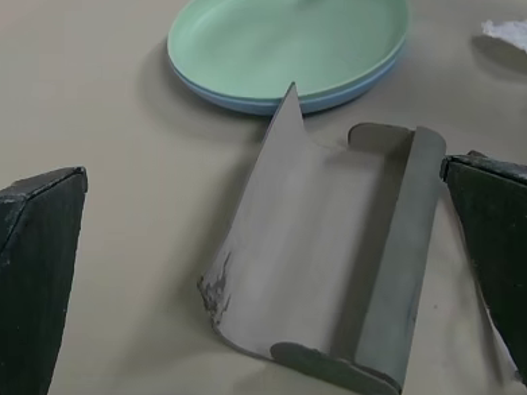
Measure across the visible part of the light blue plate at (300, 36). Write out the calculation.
Real span ≈ 18.4 cm
Edge pixels: (166, 41), (405, 33)
Apparent span = √((405 − 166)² + (41 − 33)²) = 239 px
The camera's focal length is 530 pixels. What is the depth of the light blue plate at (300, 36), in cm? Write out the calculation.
Distance from the camera = focal length × real span / apparent span = 530 × 18.4 / 239 = 40.8 cm
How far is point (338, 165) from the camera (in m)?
0.341
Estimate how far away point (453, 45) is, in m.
0.407
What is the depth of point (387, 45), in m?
0.396
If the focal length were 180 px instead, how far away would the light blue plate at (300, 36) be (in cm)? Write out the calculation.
Distance from the camera = focal length × real span / apparent span = 180 × 18.4 / 239 = 13.9 cm
